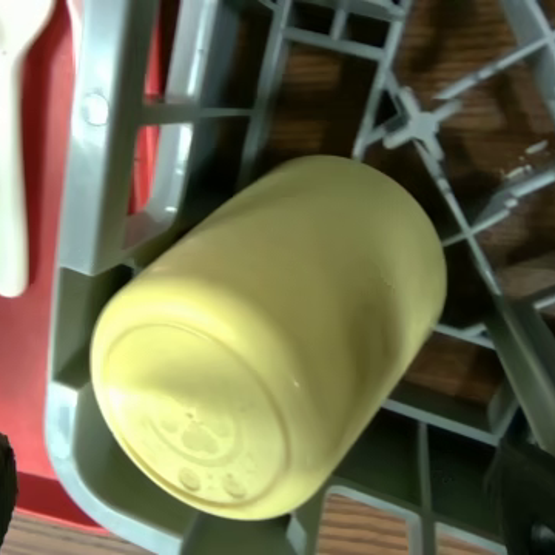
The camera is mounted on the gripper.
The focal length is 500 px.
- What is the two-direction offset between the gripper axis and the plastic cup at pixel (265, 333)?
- 3 millimeters right / 23 millimeters up
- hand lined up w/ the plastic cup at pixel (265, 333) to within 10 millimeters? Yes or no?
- no
